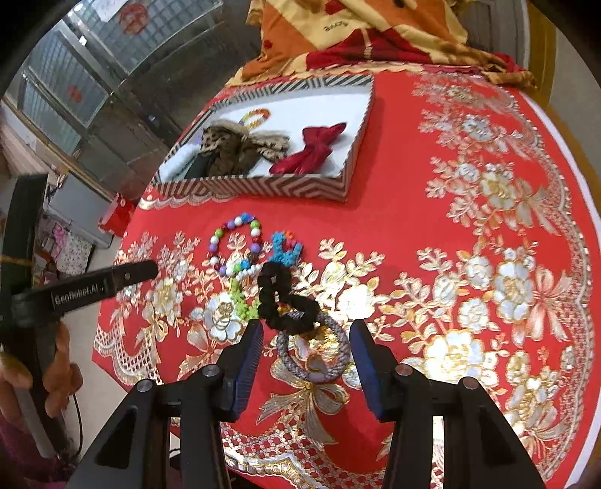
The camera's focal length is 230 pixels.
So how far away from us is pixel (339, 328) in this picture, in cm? About 17 cm.
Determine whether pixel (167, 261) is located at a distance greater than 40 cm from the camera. no
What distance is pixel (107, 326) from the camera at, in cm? Maybe 28 cm.
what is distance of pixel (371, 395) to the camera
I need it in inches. It's about 3 in away.
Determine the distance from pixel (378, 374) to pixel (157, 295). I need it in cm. Somewhere around 28 cm.
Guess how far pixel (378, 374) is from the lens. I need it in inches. 3 in or so.
